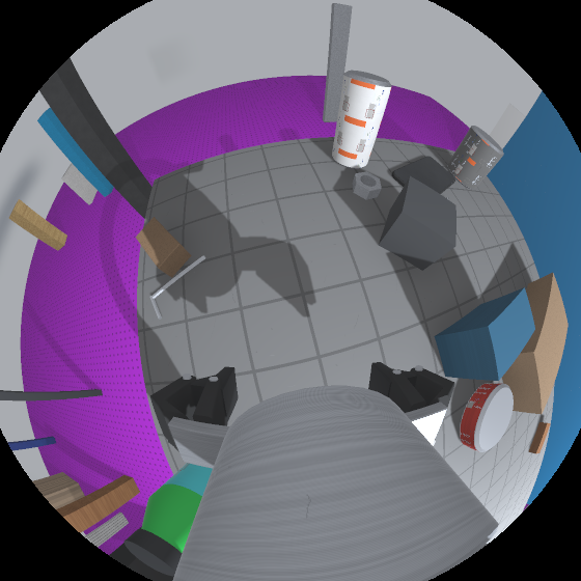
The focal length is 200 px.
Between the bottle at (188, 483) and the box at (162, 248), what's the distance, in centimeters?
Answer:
20.2
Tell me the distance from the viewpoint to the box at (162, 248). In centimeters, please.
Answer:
17.0
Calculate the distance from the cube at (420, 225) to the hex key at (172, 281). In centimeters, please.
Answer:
24.5
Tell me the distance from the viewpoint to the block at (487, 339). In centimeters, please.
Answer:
9.8
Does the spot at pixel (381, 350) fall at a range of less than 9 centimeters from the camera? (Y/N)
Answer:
N.
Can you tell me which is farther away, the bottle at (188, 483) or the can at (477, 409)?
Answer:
can
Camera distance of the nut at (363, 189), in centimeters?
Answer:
20.3
